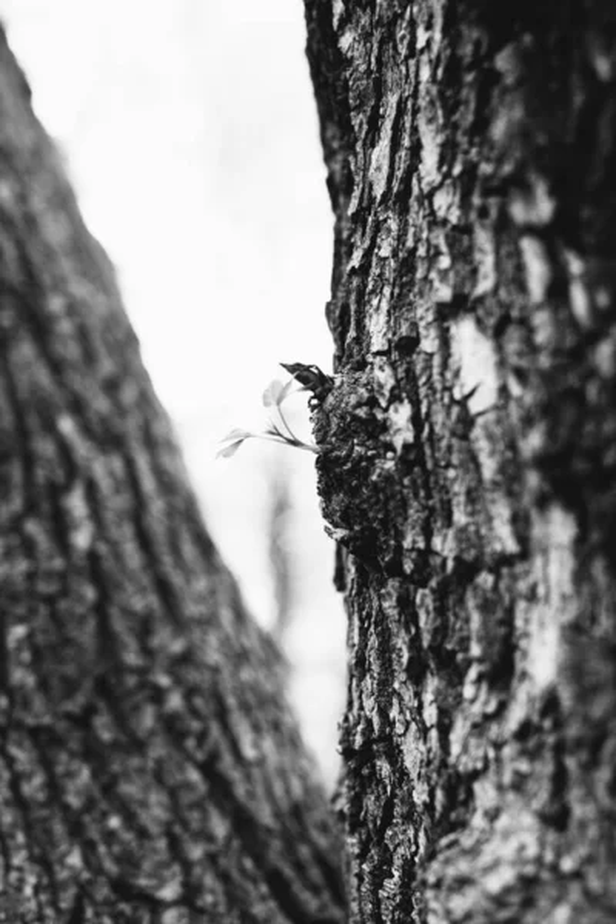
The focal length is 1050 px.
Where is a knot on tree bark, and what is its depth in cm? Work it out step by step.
Pixel: (371, 470)
Opposite edges: (356, 373), (387, 575)
Apparent span = √((387 - 356)² + (575 - 373)²) = 204 px
True span ≈ 9.5 cm
Distance from the camera = focal length · true span / apparent span = 1050 · 9.5 / 204 = 48.9 cm
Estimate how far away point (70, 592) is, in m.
0.606
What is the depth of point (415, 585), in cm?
47.7
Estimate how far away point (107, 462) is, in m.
0.631
